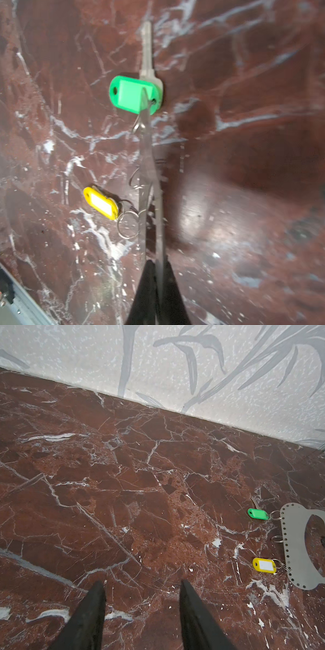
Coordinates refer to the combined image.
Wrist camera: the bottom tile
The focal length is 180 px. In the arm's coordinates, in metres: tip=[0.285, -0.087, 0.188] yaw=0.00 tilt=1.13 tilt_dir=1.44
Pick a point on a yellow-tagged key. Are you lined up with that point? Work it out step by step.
Yellow-tagged key: pixel (264, 565)
Where the gripper would land if lowered vertically: (100, 618)
Gap right in the picture: about 0.286 m
Gap up in the picture: about 0.078 m
Picture right, in the arm's axes = (cos(yaw), sin(yaw)) = (cos(0.00), sin(0.00)) = (1.000, 0.000)
Picture up, in the arm's axes = (-sin(yaw), cos(yaw)) = (0.000, 1.000)
Move = gap right * picture right + gap up * picture up = 0.286 * (1.000, 0.000) + 0.078 * (0.000, 1.000) = (0.286, 0.078) m
New position = tip + move = (0.285, -0.087) + (0.286, 0.078) = (0.571, -0.009) m
Distance to move = sqrt(0.286^2 + 0.078^2) = 0.296 m
Lined up (within 0.02 m)? 0.296 >= 0.02, so no
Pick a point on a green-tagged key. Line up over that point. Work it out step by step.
Green-tagged key: pixel (258, 514)
Where the gripper would land if lowered vertically: (100, 618)
Gap right in the picture: about 0.320 m
Gap up in the picture: about 0.181 m
Picture right, in the arm's axes = (cos(yaw), sin(yaw)) = (cos(0.00), sin(0.00)) = (1.000, 0.000)
Picture up, in the arm's axes = (-sin(yaw), cos(yaw)) = (0.000, 1.000)
Move = gap right * picture right + gap up * picture up = 0.320 * (1.000, 0.000) + 0.181 * (0.000, 1.000) = (0.320, 0.181) m
New position = tip + move = (0.285, -0.087) + (0.320, 0.181) = (0.605, 0.094) m
Distance to move = sqrt(0.320^2 + 0.181^2) = 0.368 m
Lined up already (within 0.02 m)? 0.368 >= 0.02, so no
